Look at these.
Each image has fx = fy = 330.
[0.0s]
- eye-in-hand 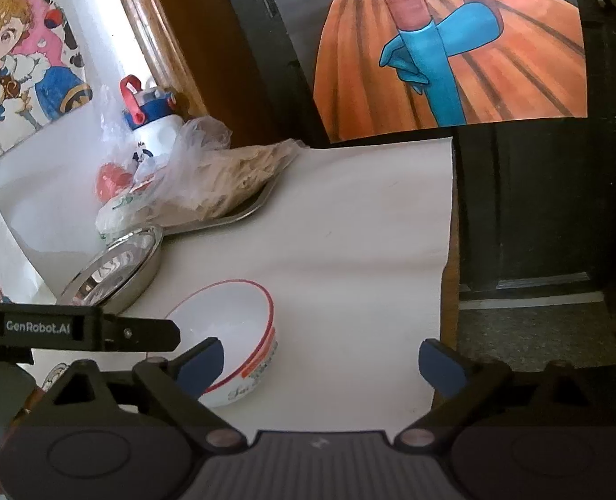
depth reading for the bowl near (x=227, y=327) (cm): 20.8
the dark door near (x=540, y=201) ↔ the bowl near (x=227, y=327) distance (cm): 77.8
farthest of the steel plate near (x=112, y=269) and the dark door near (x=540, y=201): dark door
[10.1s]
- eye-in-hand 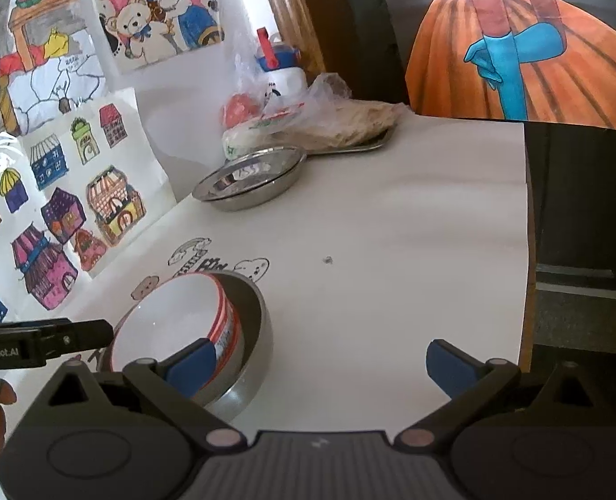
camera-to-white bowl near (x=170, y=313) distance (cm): 19.4
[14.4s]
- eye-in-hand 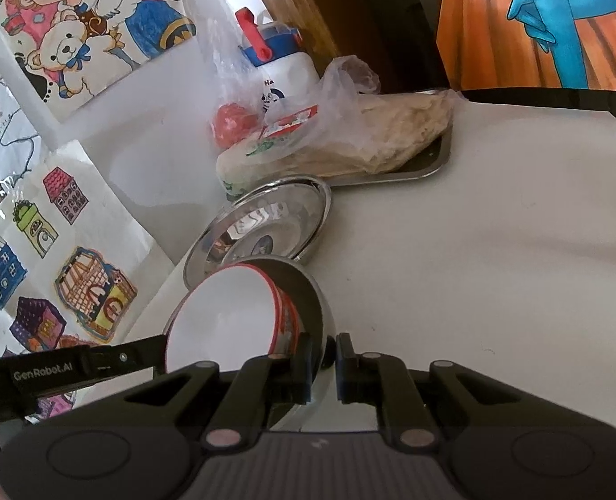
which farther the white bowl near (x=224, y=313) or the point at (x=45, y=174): point at (x=45, y=174)
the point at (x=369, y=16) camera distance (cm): 52.5
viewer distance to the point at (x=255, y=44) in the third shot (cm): 38.6
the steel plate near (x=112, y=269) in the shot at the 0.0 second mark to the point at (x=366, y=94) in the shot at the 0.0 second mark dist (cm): 58.0
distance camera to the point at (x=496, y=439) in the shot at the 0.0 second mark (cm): 4.7
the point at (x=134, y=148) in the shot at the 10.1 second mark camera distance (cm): 45.3
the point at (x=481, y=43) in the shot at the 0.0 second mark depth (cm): 48.3
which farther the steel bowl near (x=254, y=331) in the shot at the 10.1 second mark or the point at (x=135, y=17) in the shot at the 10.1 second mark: point at (x=135, y=17) in the shot at the 10.1 second mark
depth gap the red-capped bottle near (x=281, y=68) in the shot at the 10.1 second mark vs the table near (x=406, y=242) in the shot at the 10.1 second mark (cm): 28.2
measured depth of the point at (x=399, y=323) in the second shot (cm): 21.7
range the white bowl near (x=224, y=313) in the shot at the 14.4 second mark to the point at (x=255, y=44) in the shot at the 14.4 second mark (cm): 37.8
